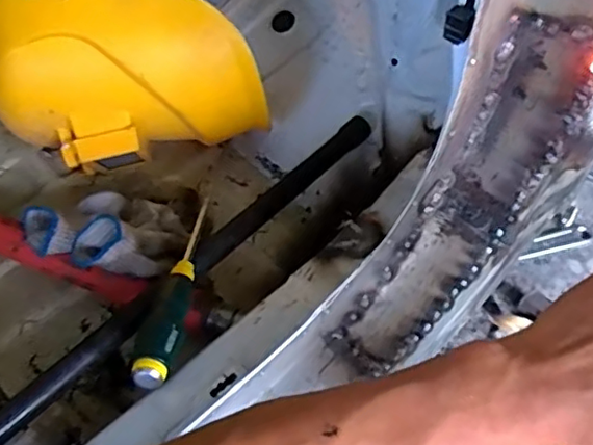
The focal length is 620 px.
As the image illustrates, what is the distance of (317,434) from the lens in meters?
0.281

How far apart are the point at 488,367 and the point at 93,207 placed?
1.606 feet

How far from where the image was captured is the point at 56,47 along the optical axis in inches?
23.37

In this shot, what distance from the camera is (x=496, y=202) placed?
489 millimetres

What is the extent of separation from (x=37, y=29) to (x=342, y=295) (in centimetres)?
37.9

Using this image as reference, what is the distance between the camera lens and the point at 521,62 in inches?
16.70

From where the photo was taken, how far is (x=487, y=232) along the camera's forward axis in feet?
1.630

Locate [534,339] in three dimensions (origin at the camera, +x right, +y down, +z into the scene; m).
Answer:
(0.118, 0.058, 0.309)

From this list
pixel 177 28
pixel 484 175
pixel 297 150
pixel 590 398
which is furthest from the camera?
pixel 297 150

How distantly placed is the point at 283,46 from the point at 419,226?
39.9 centimetres

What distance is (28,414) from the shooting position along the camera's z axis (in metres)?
0.502

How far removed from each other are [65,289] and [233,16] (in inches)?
16.89

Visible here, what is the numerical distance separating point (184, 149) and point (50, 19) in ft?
0.727

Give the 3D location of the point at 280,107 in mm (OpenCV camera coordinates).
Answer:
(-20, -144, 777)

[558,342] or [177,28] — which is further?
[177,28]

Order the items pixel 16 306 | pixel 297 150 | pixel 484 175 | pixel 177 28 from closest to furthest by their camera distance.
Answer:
pixel 484 175, pixel 177 28, pixel 16 306, pixel 297 150

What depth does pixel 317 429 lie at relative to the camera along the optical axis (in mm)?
282

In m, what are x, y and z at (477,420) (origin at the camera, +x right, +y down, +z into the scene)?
(0.084, 0.092, 0.289)

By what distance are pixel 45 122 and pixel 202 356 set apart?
30.3 centimetres

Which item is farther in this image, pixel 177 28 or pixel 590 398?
pixel 177 28

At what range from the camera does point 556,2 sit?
0.386m

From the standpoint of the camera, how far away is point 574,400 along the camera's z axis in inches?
11.34

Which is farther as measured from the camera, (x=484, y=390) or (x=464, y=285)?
(x=464, y=285)
